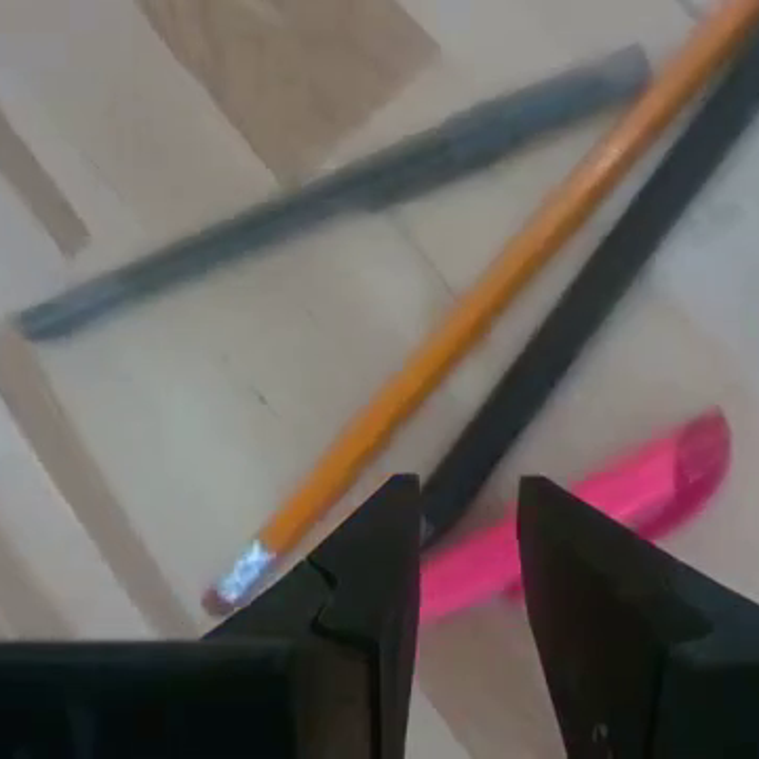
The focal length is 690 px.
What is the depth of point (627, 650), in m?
0.07
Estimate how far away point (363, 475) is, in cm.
14.6
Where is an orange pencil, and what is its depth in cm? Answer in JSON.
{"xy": [513, 270], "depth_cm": 13.9}
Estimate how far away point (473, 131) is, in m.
0.14
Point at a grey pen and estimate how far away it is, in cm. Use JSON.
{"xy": [342, 186], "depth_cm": 15.1}
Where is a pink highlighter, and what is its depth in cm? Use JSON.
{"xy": [631, 488], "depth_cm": 12.6}
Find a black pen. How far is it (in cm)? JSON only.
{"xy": [610, 277], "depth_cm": 13.4}
